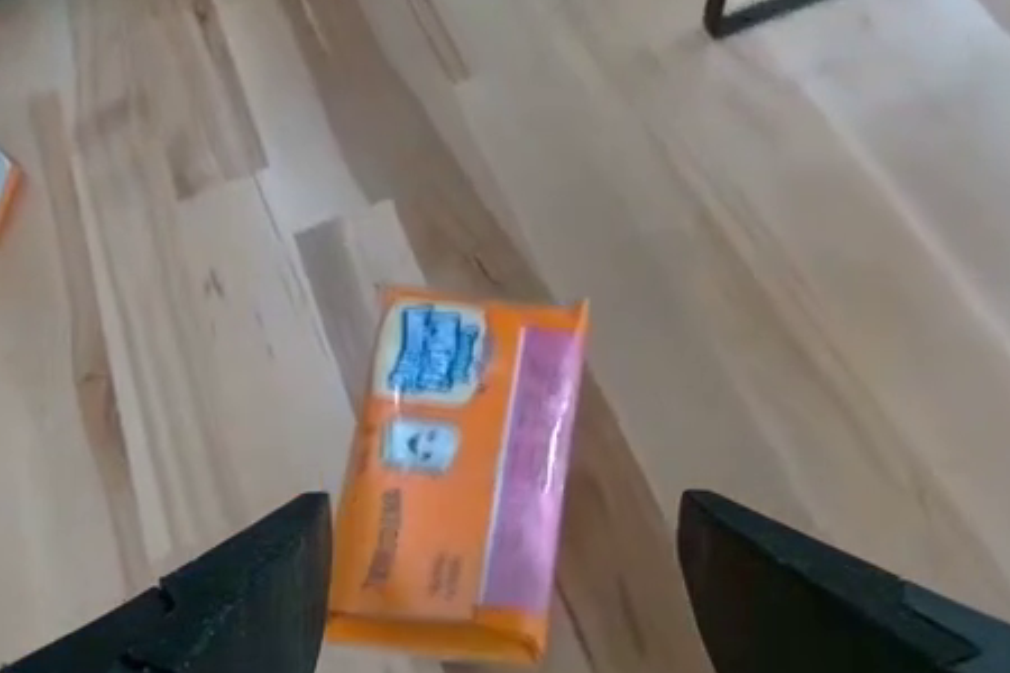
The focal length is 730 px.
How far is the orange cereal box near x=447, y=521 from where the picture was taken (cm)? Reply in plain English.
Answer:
The camera is separated from the orange cereal box near x=447, y=521 by 12.8 centimetres.
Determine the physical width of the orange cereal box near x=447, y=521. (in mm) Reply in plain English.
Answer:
Side to side, the width of the orange cereal box near x=447, y=521 is about 39 millimetres.
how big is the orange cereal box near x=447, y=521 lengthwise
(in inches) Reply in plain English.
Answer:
At full length, the orange cereal box near x=447, y=521 measures close to 2.6 inches.
